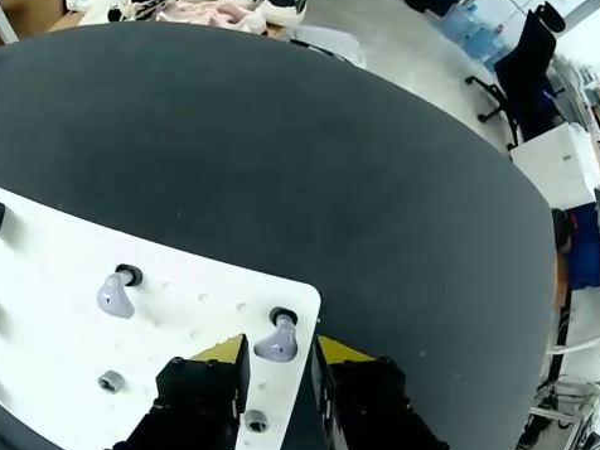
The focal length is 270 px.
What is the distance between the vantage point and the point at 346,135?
0.17 meters

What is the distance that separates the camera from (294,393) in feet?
0.41

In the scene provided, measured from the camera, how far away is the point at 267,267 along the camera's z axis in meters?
0.14

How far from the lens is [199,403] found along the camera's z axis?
0.192 ft

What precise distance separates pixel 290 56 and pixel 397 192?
133 millimetres

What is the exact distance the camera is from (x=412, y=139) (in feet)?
0.63

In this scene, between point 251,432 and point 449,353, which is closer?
point 251,432

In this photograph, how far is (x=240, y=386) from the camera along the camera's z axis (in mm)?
77

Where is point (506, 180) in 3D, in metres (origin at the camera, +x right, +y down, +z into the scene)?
(0.232, -0.052, 0.230)

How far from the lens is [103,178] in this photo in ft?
0.41

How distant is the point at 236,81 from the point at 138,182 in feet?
0.31

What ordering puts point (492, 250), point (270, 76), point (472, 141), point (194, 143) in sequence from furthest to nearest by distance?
point (472, 141) → point (492, 250) → point (270, 76) → point (194, 143)

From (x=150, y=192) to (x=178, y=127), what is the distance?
4.4 centimetres

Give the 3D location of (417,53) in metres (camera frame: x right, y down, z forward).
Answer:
(0.868, -1.241, 1.495)

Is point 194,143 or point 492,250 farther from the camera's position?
point 492,250

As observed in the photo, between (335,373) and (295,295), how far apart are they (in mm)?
59

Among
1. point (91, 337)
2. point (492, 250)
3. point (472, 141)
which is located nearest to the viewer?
point (91, 337)

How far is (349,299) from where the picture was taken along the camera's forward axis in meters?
0.15

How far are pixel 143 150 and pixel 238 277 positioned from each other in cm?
9.6

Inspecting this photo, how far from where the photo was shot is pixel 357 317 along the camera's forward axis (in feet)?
0.49

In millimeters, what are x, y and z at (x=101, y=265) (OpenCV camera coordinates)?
(-103, 20, 109)

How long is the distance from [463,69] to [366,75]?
230.3 centimetres

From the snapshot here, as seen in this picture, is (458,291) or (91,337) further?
(458,291)
